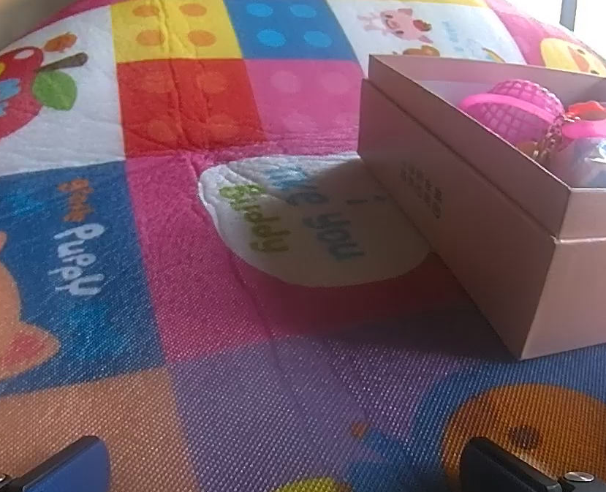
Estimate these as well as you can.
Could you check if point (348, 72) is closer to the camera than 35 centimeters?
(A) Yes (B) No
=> B
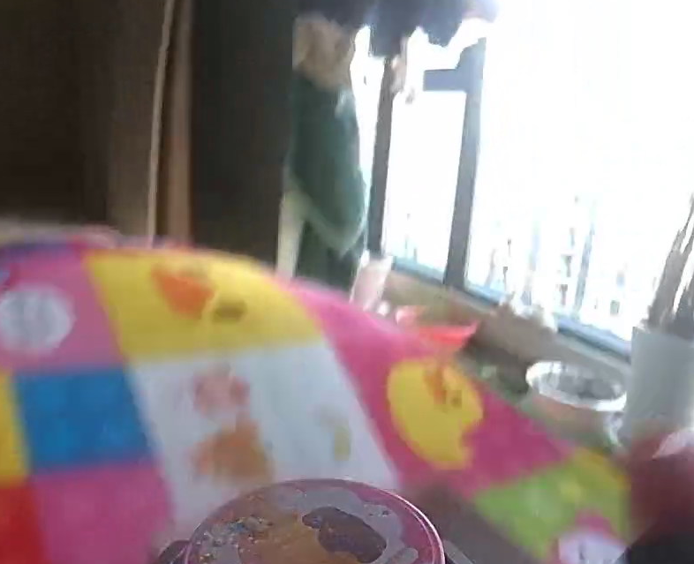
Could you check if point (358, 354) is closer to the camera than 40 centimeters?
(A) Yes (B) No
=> B
